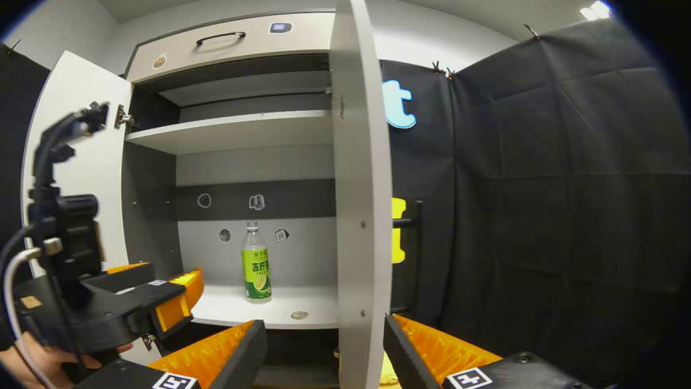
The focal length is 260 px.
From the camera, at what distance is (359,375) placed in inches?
8.96

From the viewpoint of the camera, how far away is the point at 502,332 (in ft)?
2.457

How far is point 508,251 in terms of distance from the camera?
0.833m

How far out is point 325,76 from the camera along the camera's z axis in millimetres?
610

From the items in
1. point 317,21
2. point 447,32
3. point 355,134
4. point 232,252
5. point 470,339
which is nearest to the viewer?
point 355,134

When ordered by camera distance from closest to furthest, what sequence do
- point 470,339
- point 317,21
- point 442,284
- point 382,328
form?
point 382,328 < point 317,21 < point 470,339 < point 442,284

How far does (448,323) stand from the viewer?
1.042 meters

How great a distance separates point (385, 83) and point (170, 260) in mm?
1206

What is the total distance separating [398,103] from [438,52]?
700 mm

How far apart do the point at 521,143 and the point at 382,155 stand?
3.002 ft

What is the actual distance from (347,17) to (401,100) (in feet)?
3.142

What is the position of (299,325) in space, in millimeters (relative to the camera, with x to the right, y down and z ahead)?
(-87, 299, 447)

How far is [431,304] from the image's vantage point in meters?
1.092

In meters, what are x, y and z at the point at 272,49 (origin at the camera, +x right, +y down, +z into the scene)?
(-0.144, -0.352, 0.445)

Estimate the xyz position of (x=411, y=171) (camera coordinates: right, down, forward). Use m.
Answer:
(0.294, -0.115, 1.104)

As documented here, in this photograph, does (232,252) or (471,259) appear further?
(471,259)

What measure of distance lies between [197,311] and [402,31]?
1871 millimetres

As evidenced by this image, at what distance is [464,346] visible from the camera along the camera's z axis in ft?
0.286

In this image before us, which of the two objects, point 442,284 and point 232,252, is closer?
point 232,252

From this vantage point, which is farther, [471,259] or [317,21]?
[471,259]

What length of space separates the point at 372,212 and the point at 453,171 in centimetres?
106.5

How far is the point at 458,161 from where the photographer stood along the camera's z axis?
1.131m

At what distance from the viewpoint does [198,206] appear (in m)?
0.704
